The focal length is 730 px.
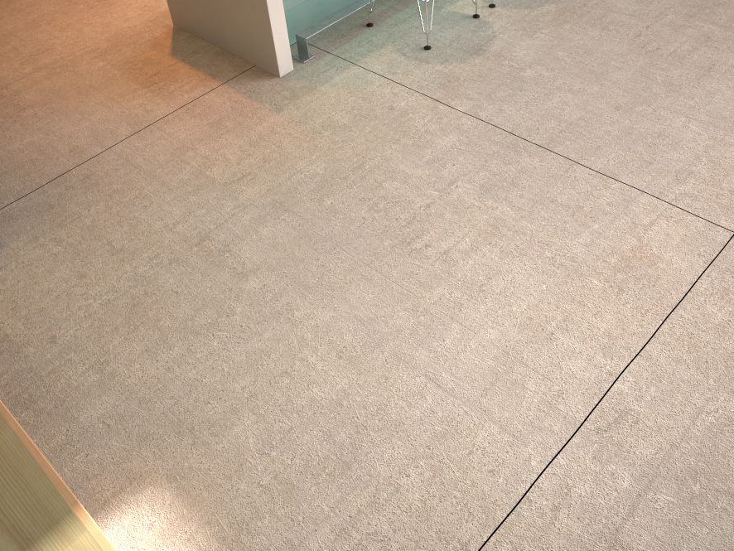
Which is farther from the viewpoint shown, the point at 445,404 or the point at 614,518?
the point at 445,404

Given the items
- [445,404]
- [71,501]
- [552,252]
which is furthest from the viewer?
[552,252]

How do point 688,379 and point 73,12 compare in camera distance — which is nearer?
point 688,379

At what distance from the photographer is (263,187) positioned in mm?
2592

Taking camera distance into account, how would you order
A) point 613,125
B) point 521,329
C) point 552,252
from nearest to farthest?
1. point 521,329
2. point 552,252
3. point 613,125

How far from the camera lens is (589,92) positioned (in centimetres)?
284

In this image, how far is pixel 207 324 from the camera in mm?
2187

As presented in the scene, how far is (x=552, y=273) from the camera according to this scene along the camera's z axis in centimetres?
222

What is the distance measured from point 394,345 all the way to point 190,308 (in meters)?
0.64

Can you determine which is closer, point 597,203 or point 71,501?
point 71,501

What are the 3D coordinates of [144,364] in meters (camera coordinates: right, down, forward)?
(-0.63, 0.25, 2.11)

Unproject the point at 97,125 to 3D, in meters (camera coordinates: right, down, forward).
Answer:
(-1.10, -0.61, 2.93)

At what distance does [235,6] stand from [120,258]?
1253 millimetres

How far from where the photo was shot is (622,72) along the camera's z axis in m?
2.91

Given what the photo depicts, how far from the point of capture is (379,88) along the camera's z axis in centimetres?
297

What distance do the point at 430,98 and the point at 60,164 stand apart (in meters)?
1.47

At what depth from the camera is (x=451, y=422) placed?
1.91 m

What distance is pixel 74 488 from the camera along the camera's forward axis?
6.12 feet

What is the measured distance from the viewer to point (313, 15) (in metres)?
3.27

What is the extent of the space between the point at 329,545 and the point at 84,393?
82 cm

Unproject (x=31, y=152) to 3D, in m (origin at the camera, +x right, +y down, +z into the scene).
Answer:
(-1.33, -0.49, 2.84)

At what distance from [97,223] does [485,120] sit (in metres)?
1.47

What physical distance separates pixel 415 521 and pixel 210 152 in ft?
5.27
